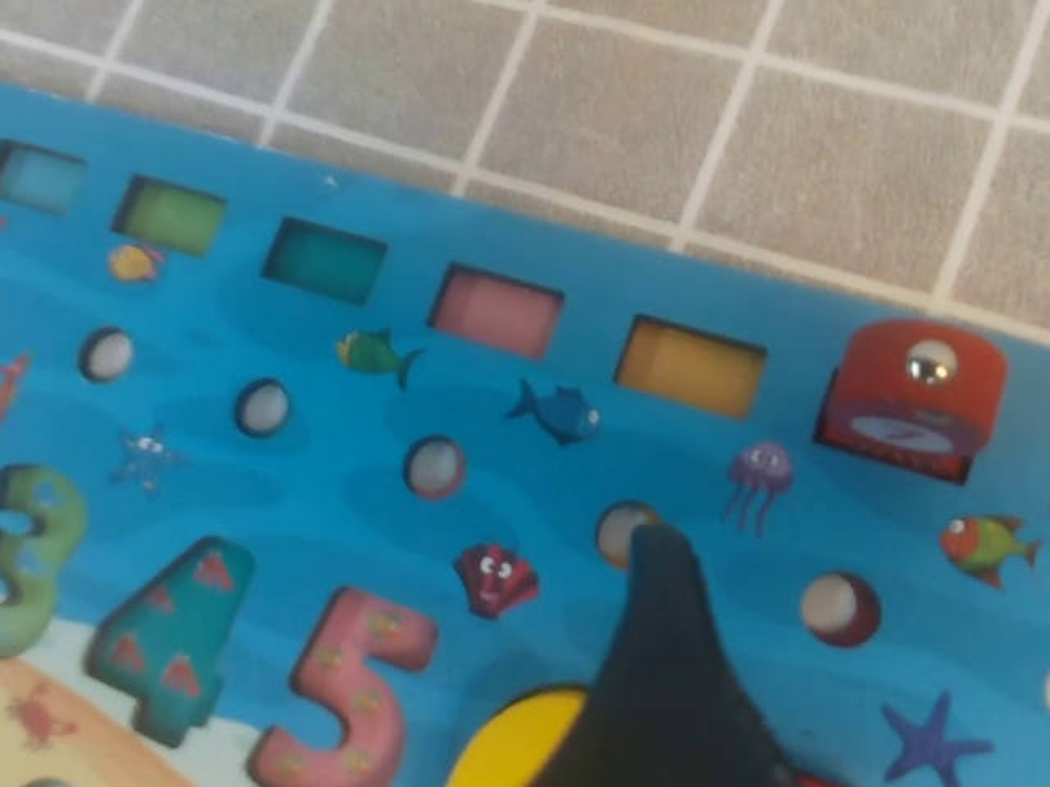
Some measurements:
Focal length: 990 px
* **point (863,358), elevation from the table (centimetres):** 3.3
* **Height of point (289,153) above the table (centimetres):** 0.0
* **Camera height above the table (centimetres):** 18.2
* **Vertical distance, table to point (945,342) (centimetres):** 3.9
